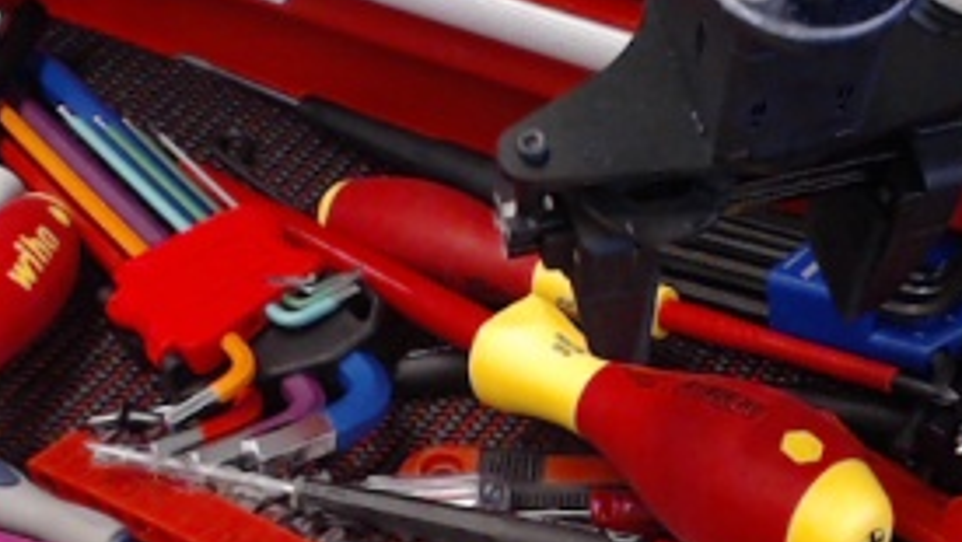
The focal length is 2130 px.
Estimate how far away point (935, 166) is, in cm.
40.1
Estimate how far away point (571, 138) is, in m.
0.377
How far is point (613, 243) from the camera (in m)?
0.387
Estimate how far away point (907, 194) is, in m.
0.403
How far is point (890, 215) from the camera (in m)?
0.415
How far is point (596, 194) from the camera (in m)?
0.385
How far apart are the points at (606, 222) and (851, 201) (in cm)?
6.8
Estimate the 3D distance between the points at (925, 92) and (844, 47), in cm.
5.3
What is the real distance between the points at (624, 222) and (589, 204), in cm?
0.7
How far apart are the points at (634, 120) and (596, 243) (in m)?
0.023
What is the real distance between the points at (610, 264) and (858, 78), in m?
0.057
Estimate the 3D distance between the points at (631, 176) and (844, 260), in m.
0.082
